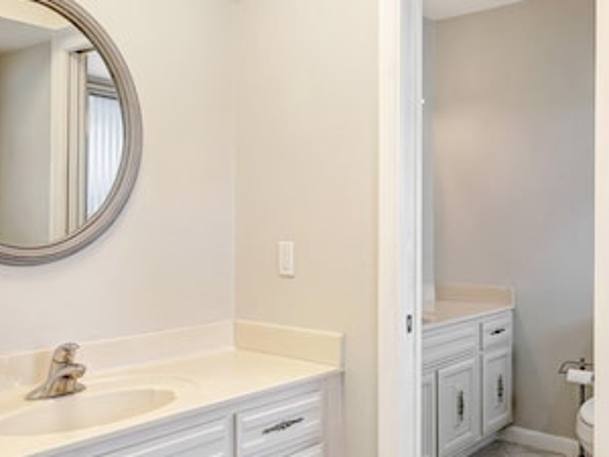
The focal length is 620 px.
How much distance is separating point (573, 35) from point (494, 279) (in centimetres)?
147

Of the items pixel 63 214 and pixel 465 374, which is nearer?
pixel 63 214

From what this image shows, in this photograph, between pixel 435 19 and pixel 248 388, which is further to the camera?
pixel 435 19

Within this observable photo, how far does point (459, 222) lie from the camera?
379cm

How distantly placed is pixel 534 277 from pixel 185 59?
221 cm

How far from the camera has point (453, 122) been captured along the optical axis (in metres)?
3.85

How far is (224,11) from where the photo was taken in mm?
2502

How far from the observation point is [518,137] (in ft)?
11.6

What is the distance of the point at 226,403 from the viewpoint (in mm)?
1779

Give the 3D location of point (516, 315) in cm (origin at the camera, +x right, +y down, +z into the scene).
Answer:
(125, 51, 348)

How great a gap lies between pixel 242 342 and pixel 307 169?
720 millimetres

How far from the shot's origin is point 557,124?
132 inches

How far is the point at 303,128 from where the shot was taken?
7.36 feet

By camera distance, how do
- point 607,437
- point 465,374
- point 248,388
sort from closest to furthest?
1. point 607,437
2. point 248,388
3. point 465,374

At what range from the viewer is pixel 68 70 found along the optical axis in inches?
83.6

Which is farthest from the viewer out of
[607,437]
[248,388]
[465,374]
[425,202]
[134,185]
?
[425,202]

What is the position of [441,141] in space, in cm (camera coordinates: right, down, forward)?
(89, -56, 391)

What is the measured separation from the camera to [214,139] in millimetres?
2467

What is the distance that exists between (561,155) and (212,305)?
6.94 ft

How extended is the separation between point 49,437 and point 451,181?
2.85 m

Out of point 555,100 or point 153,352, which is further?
point 555,100

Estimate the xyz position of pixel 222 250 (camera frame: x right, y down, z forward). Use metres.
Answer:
(-0.30, 0.09, 2.48)

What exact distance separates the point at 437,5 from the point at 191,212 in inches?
83.6
